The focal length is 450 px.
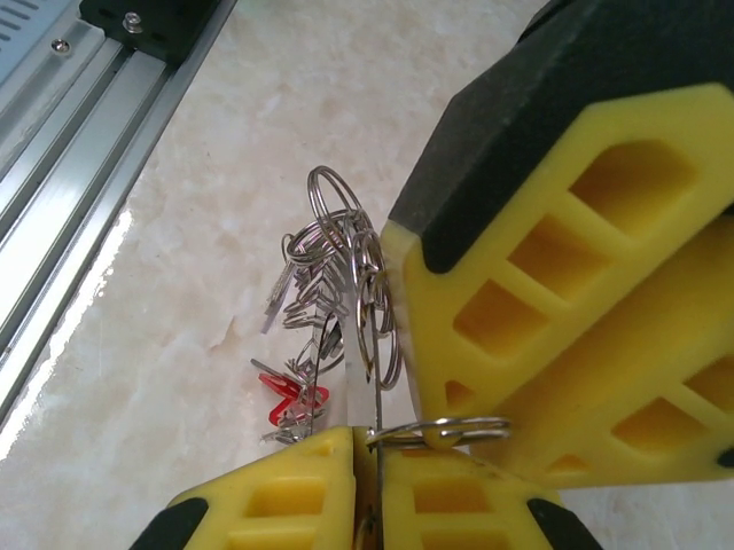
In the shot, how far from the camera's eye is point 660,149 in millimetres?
49

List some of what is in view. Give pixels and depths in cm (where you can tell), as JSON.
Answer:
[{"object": "small ring", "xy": [445, 429]}, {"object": "red tag", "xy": [287, 401], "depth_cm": 25.9}]

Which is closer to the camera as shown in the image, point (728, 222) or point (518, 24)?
point (728, 222)

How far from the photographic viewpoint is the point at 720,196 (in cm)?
5.0

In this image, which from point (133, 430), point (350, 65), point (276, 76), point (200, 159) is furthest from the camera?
point (350, 65)

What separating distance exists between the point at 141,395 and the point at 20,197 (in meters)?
0.132

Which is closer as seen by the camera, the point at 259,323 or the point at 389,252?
the point at 389,252

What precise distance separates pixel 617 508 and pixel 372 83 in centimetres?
37.7

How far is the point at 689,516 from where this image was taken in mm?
333

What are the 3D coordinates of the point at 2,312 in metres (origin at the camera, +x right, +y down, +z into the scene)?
(-0.186, 0.017, 0.227)

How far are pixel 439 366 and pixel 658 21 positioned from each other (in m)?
0.047

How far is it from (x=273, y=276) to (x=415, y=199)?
228mm

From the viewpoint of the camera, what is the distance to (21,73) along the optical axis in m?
0.276

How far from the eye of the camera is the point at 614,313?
6.9 cm

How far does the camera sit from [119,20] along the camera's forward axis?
0.305 metres

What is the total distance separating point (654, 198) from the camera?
0.173 feet

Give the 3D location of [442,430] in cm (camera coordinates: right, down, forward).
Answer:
(1.2, 2.4, 7.1)

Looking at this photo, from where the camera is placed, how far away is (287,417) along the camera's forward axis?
256 mm
